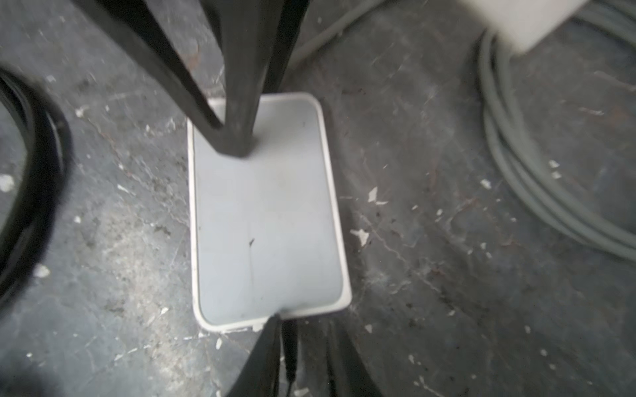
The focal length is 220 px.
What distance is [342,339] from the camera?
76 mm

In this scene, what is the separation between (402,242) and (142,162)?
0.158 m

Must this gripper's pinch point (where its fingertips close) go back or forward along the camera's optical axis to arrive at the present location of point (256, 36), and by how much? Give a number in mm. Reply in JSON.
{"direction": "back", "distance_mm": 39}

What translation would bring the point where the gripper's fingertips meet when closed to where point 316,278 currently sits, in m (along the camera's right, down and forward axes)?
(0.006, -0.017, 0.007)

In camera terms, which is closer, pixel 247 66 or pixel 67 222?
pixel 247 66

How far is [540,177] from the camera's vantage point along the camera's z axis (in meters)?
0.130

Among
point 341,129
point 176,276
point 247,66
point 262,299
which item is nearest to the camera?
point 247,66

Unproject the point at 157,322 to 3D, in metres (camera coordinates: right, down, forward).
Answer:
(-0.075, 0.058, 0.113)

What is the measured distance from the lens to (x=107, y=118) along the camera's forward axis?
132 millimetres

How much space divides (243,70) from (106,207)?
0.373 feet

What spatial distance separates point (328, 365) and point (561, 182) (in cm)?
18.7

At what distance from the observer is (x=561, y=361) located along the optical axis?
0.125 meters

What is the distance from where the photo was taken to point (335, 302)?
0.100 m

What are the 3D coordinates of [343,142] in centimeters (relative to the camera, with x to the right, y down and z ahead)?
(2.4, -3.4, 14.1)

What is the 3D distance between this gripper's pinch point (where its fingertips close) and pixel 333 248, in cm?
3.4

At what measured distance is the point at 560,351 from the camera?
0.413ft

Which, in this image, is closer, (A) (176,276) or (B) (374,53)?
(A) (176,276)

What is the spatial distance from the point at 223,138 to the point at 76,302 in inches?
4.31

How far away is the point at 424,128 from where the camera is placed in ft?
0.486

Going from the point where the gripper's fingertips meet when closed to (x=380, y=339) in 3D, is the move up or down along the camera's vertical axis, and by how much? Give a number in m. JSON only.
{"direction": "down", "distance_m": 0.020}

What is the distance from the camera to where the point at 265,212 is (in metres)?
0.105

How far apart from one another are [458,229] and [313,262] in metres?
0.097

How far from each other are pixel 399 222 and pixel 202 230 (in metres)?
0.108

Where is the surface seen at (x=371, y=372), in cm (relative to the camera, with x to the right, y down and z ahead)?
(3.5, 8.5, 11.6)

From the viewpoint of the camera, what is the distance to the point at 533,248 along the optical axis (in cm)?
13.7

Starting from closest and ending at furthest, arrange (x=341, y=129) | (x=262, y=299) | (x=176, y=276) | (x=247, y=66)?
(x=247, y=66) → (x=262, y=299) → (x=176, y=276) → (x=341, y=129)
